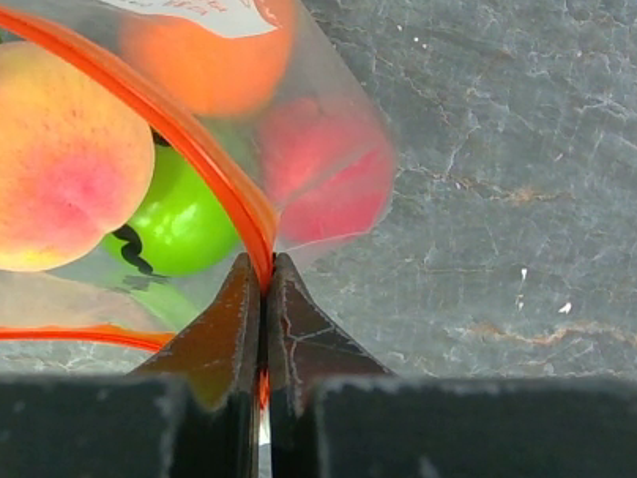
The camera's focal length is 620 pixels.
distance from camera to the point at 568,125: 17.2 in
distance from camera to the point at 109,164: 7.7 in
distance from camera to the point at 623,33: 17.1 in
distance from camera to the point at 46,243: 7.7 in
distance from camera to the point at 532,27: 16.3 in
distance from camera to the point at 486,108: 16.4 in
